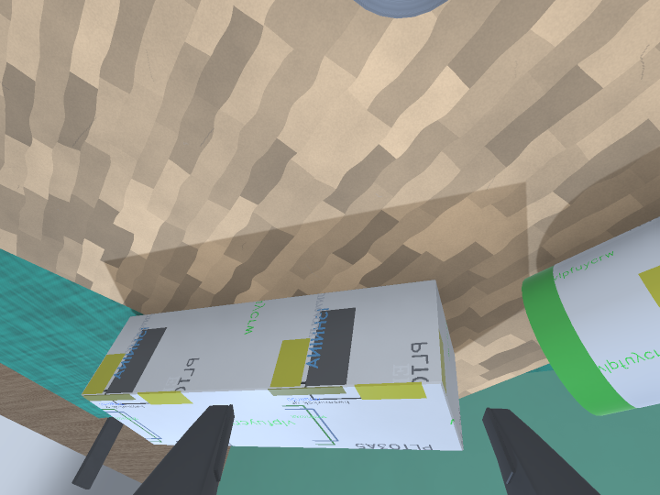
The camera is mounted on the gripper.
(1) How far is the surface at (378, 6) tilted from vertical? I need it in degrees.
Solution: 34
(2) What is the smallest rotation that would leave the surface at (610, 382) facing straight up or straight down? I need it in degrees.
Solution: 20
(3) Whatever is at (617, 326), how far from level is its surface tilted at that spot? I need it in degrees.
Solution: 55
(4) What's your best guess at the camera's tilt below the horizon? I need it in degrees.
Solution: 46
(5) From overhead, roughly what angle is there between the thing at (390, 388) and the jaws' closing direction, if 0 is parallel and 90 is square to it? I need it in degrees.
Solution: 22
